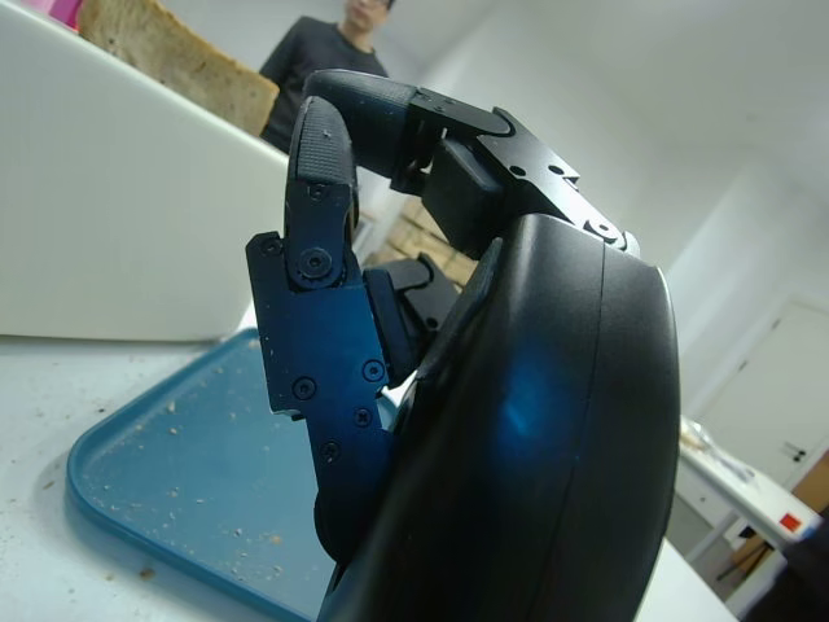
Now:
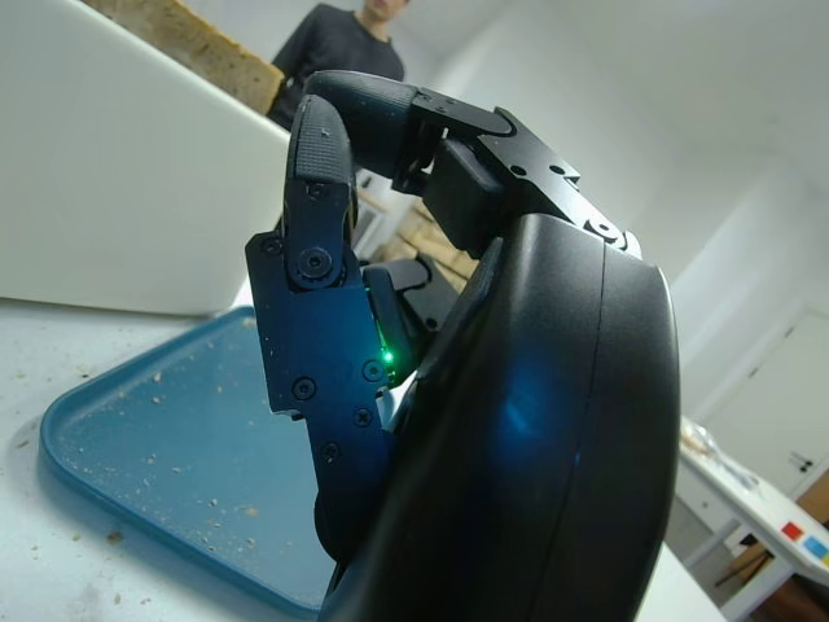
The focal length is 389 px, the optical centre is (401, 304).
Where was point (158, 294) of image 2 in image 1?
[167, 322]
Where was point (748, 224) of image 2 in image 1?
[731, 220]
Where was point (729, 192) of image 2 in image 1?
[712, 189]
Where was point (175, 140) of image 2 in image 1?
[183, 173]
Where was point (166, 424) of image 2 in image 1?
[185, 455]
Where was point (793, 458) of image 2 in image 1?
[786, 448]
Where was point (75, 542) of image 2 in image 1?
[109, 582]
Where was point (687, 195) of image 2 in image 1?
[671, 193]
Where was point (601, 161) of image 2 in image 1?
[586, 163]
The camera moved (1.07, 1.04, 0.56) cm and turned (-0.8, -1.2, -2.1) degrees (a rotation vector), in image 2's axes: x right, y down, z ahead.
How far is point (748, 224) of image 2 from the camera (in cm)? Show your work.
In image 1: (731, 220)
Lens distortion: small
Corrected for the turn = (731, 220) rotated by (0.8, 1.2, 2.1) degrees = (749, 225)
Disparity in x = 749 - 748 = 1 px, too small to triangulate
Depth: about 285.8 cm
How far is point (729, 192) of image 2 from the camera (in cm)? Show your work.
In image 1: (712, 189)
Lens distortion: small
Corrected for the turn = (712, 189) rotated by (0.8, 1.2, 2.1) degrees = (731, 193)
Disparity in x = 731 - 729 = 2 px, too small to triangulate
Depth: about 287.4 cm
